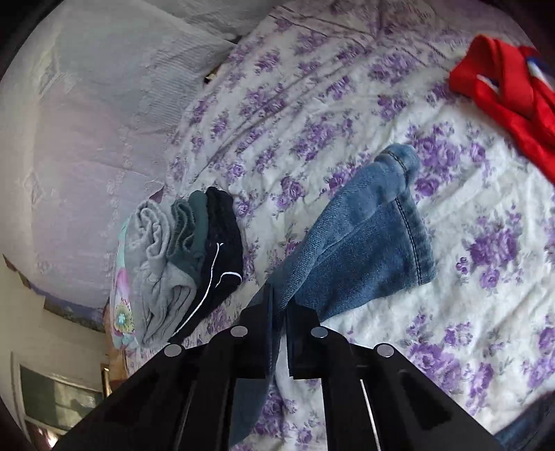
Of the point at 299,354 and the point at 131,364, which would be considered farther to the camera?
the point at 131,364

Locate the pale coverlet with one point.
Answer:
(86, 138)

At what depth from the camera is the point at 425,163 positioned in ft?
0.454

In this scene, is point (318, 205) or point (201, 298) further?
point (201, 298)

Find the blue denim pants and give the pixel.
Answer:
(364, 243)

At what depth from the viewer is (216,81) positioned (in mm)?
343

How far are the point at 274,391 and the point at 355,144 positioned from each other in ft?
0.878

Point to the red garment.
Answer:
(506, 101)

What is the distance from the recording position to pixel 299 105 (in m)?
0.280

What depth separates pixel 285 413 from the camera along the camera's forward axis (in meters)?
0.153

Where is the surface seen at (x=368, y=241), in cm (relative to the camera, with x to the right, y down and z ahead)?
(6.4, 0.3, 13.9)

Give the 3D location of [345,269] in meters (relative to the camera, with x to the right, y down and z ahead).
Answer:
(0.049, 0.023, 0.145)

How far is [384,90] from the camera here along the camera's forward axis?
0.187 meters

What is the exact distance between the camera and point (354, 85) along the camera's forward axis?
219mm

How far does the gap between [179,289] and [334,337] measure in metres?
0.241

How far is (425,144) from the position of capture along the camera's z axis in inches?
5.51

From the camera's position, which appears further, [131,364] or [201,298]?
[131,364]

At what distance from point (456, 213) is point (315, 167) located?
0.159 metres

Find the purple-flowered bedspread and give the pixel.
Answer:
(486,312)

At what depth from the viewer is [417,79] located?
0.504 feet

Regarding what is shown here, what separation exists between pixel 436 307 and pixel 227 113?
42.8 cm
